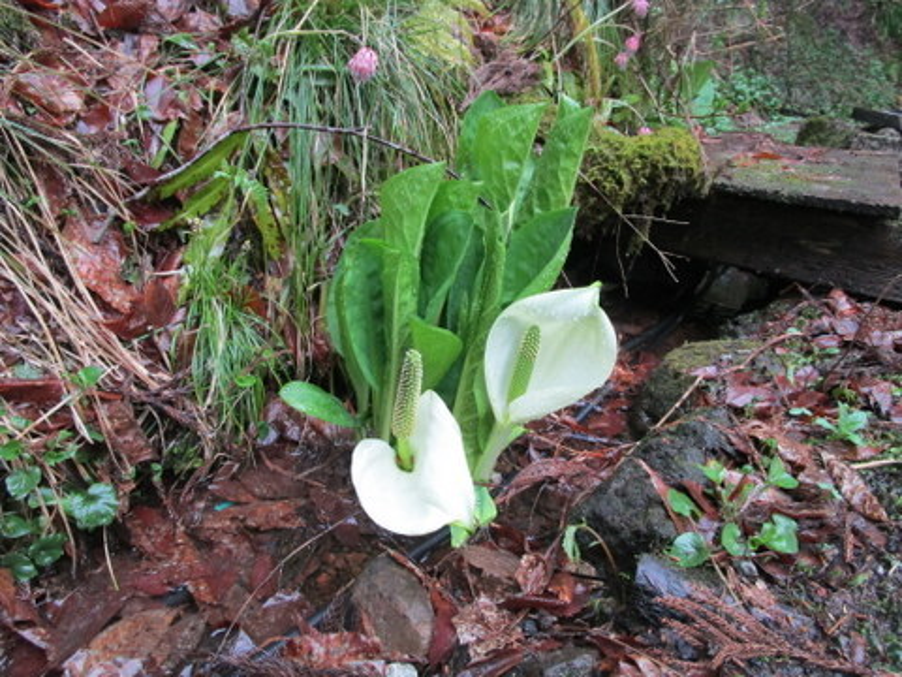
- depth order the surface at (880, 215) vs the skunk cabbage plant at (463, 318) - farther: the surface at (880, 215)
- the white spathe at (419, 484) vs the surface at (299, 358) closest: the white spathe at (419, 484)
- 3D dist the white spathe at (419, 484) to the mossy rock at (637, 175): 0.81 meters
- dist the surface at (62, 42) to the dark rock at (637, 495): 0.92 meters
